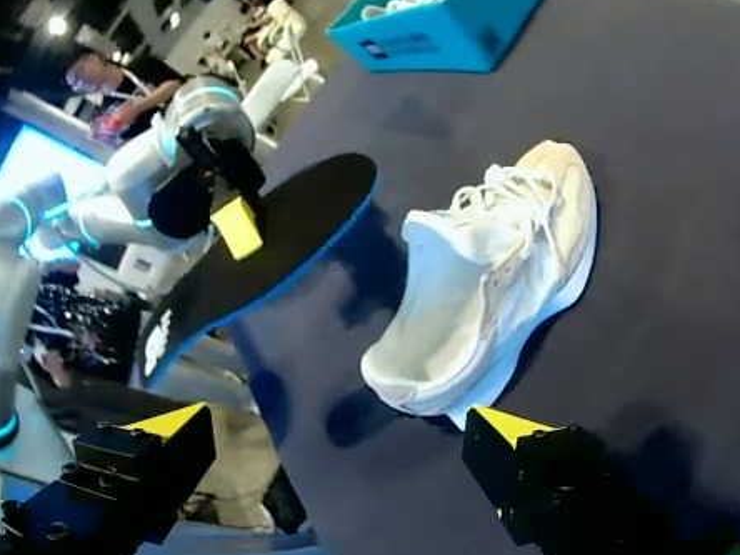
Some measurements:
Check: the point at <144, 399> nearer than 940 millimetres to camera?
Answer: no
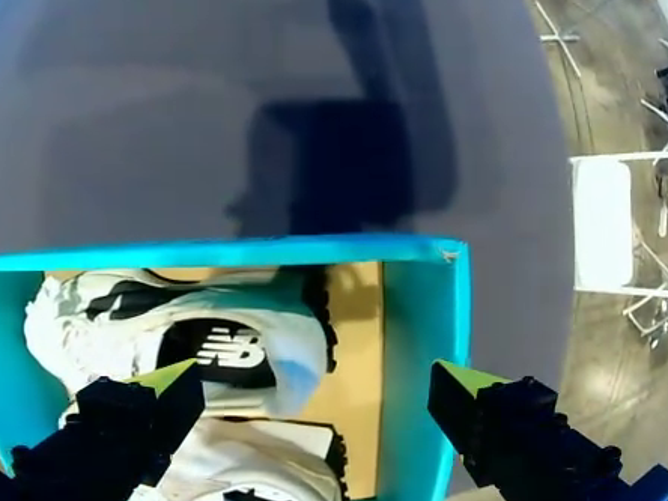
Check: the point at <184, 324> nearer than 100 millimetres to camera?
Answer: no
